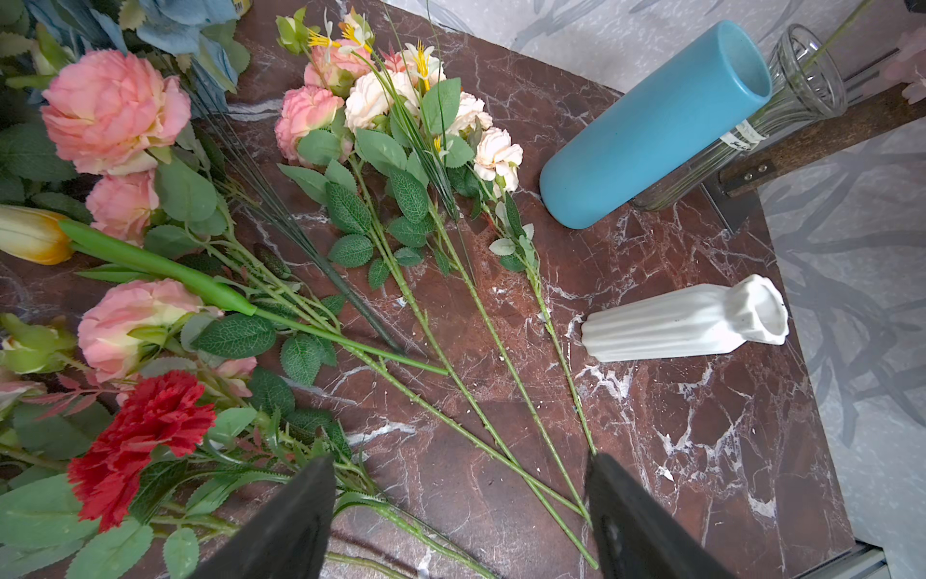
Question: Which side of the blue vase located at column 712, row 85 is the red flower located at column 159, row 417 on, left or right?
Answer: left

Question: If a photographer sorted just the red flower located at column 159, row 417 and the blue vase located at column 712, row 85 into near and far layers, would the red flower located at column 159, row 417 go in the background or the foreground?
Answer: the foreground

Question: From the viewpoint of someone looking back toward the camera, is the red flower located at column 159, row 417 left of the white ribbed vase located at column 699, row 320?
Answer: no

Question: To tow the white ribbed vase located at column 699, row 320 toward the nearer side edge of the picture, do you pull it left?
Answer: no

